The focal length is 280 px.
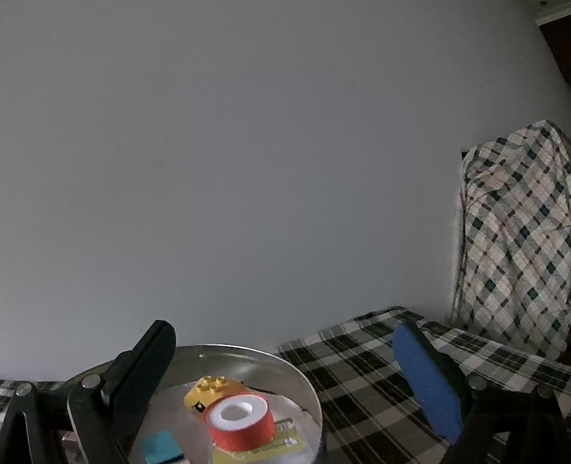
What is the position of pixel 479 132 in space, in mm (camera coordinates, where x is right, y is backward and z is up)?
(513, -563, 269)

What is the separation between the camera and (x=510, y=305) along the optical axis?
0.39 m

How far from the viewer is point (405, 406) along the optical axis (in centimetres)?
21.5

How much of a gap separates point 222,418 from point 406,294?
1.375ft

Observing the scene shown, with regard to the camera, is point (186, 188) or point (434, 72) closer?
point (186, 188)

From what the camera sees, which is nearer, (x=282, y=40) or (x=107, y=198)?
(x=107, y=198)

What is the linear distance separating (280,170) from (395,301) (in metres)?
0.31

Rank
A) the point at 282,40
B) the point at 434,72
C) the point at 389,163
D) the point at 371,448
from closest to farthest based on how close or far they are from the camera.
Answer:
the point at 371,448, the point at 282,40, the point at 389,163, the point at 434,72

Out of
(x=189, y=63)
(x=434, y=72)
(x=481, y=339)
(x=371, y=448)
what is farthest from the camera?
(x=434, y=72)

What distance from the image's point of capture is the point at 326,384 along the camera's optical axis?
0.28 metres

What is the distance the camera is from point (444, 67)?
517 mm

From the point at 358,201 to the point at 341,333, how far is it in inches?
8.46

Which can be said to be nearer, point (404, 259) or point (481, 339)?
point (481, 339)

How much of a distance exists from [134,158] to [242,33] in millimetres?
261

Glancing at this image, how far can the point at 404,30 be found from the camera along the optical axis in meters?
0.47

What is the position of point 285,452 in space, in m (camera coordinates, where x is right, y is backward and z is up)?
(0.001, -0.150, -0.155)

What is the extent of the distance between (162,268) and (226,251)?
0.09 metres

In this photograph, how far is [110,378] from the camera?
0.193 feet

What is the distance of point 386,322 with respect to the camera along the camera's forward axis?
1.408 feet

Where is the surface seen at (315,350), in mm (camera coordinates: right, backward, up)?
(44, -376, -172)

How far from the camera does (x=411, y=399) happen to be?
8.76 inches

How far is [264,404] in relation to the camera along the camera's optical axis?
7.32 inches

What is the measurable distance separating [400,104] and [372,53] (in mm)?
118
